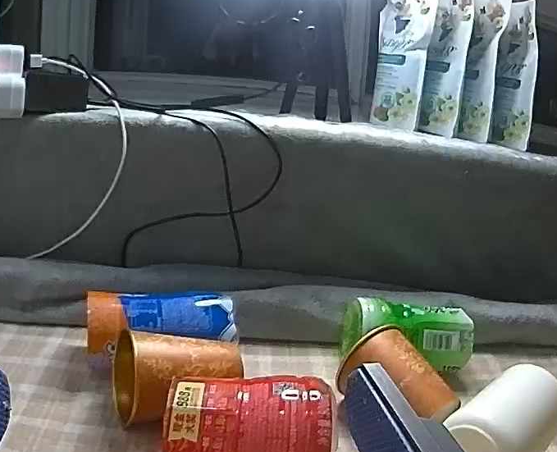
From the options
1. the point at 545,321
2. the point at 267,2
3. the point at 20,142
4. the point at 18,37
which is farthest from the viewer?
the point at 267,2

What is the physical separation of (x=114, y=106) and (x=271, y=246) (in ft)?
0.702

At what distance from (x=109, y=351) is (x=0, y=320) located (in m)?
0.152

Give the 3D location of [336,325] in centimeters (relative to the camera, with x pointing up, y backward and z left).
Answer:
(-9.4, -47.8, -5.8)

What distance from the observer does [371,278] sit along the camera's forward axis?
0.531 metres

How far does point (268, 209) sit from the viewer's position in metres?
0.495

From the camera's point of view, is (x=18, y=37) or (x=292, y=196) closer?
(x=292, y=196)

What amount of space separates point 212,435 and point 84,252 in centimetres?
30.0

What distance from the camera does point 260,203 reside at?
0.492 m

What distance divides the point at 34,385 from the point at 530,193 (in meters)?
0.537

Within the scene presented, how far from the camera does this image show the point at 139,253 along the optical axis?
49.5cm

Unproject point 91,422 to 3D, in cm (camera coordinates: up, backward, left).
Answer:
(-14.4, -33.0, 13.2)

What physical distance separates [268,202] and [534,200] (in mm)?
310

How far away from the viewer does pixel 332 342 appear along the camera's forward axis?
1.600ft

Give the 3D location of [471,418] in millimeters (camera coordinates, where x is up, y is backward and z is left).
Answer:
(-122, -296, -130)

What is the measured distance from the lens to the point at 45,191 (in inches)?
18.23

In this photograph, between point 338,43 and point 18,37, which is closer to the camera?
point 338,43

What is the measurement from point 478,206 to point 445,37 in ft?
0.904

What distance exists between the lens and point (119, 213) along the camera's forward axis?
0.479 metres

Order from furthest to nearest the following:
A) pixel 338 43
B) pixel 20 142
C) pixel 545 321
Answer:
pixel 338 43 → pixel 545 321 → pixel 20 142

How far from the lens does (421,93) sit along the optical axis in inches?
26.78

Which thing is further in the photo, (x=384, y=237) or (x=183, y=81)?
(x=183, y=81)

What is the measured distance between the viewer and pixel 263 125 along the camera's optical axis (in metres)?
0.477
